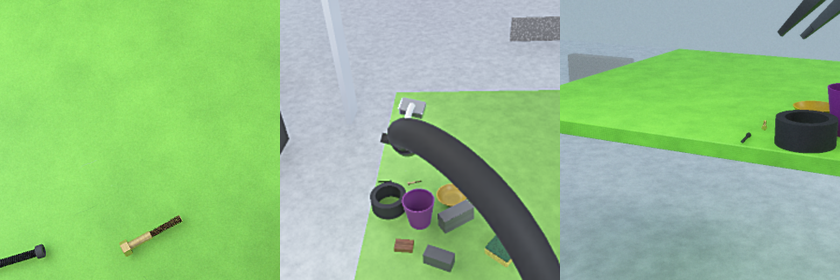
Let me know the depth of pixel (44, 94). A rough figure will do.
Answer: 35 centimeters
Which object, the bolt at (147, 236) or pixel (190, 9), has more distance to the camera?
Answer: pixel (190, 9)
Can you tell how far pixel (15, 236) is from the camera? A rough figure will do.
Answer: 31 centimeters
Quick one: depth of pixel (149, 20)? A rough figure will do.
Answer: 36 centimeters
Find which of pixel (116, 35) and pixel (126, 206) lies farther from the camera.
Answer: pixel (116, 35)
